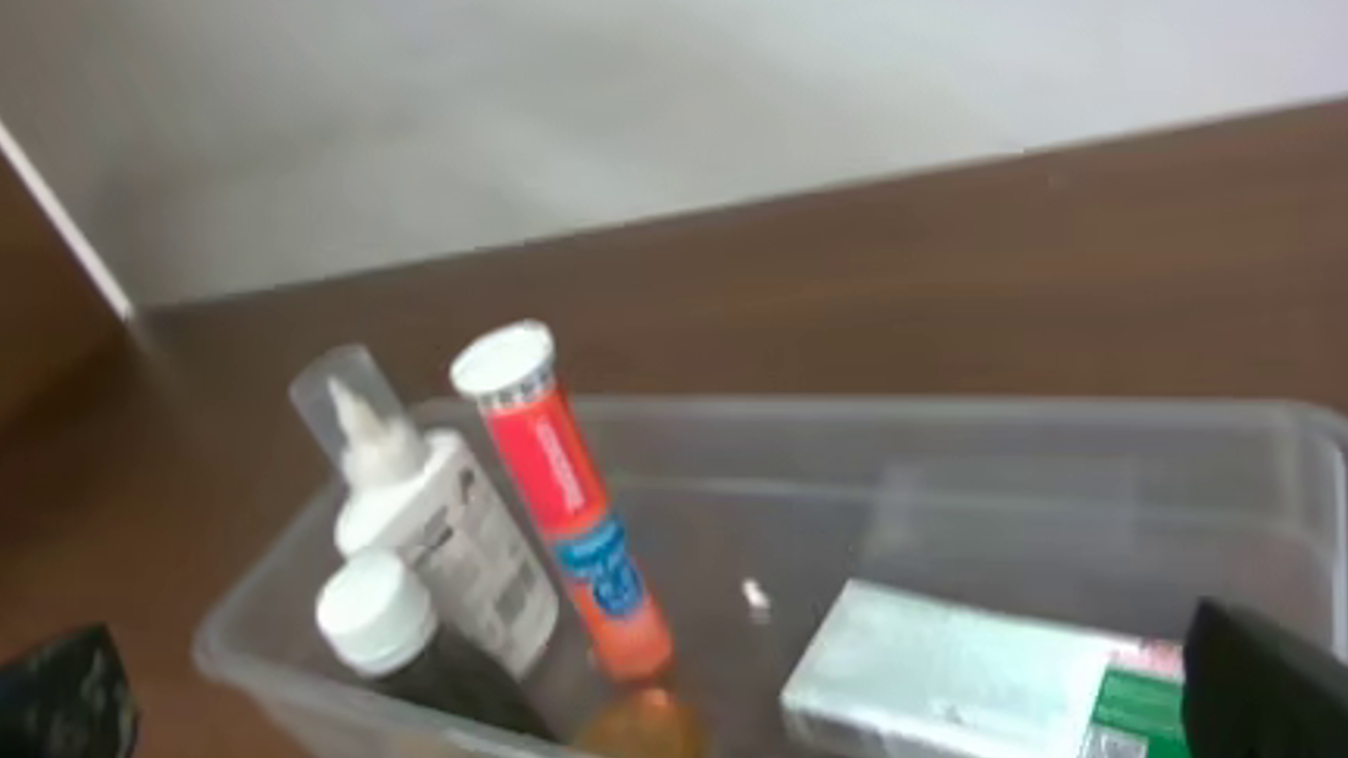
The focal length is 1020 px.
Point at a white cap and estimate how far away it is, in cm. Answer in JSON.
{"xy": [379, 616], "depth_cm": 28.2}
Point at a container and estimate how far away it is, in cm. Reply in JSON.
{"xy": [1078, 513], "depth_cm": 28.7}
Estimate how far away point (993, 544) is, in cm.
31.1
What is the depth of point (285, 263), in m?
0.94
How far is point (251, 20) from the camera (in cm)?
80.4
